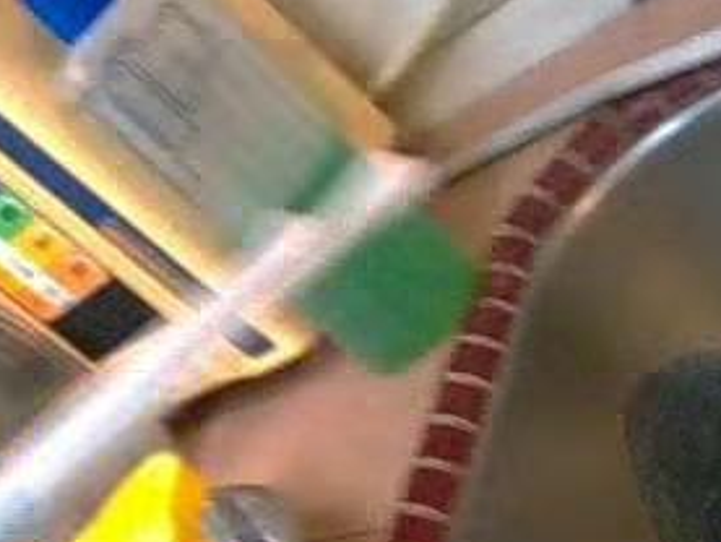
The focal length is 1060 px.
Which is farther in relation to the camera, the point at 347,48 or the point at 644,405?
the point at 347,48

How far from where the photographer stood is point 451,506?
34.6 centimetres

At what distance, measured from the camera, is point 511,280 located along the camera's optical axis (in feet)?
1.351

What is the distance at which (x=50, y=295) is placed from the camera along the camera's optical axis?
0.457 meters

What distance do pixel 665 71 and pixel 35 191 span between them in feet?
0.802

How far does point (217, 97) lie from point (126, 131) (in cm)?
3.4

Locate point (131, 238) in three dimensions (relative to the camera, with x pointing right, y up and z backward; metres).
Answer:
(-0.092, 0.013, -0.411)

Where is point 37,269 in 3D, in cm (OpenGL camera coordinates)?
(-14.2, 0.1, -44.5)

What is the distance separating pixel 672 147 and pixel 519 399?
0.112m

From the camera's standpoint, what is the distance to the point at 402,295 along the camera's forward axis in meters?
0.393

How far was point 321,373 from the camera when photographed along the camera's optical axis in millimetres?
455

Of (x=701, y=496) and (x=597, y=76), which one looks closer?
(x=701, y=496)

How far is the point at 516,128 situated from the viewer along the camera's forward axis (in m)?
0.461

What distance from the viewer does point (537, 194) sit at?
435 mm

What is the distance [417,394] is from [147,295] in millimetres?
123

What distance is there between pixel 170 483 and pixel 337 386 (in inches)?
4.33

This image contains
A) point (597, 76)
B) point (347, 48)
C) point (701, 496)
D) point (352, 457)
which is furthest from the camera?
point (347, 48)

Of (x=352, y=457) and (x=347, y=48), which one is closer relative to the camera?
(x=352, y=457)

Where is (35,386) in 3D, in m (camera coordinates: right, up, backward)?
(-0.148, -0.052, -0.457)

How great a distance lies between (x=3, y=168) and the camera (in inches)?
15.92

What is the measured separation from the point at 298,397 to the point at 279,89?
0.146 metres

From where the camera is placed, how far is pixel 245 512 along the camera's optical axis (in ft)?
1.149

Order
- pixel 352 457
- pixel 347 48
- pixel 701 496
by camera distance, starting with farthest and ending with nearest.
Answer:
1. pixel 347 48
2. pixel 352 457
3. pixel 701 496
